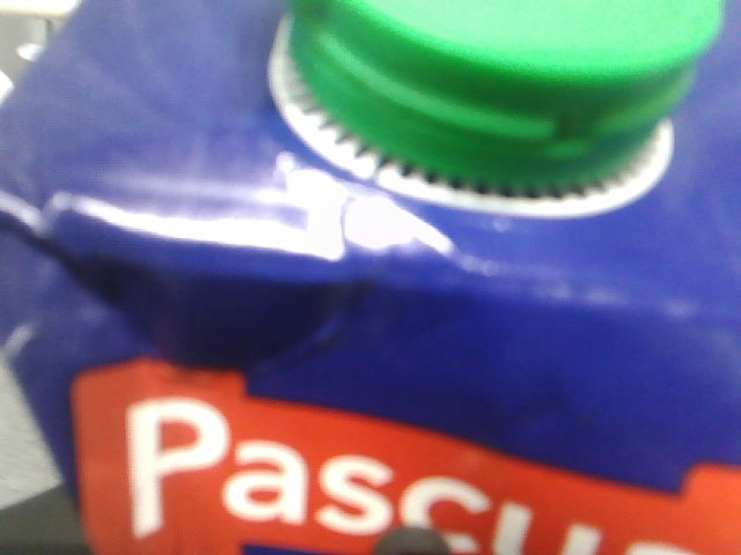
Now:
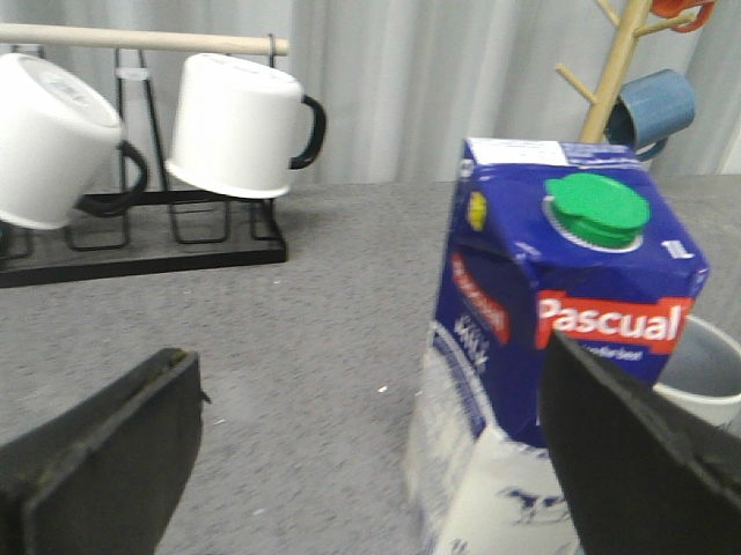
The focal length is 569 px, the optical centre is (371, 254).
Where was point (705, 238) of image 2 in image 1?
out of view
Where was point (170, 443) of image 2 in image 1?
on the gripper
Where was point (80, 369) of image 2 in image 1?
out of view
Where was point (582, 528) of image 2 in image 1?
on the gripper
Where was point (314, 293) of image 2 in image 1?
hidden
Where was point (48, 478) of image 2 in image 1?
on the gripper
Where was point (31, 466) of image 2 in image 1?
on the gripper
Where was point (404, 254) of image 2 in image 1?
hidden
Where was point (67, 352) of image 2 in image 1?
out of view
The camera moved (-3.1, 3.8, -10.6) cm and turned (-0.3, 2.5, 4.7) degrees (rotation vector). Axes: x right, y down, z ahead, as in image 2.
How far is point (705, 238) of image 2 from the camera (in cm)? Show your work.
Match in image 1: out of view, so can't triangulate
Depth by eye ≈ 68.1 cm
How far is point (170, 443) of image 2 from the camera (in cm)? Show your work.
Match in image 1: it moves with the camera, so can't triangulate
Depth by eye ≈ 9.5 cm
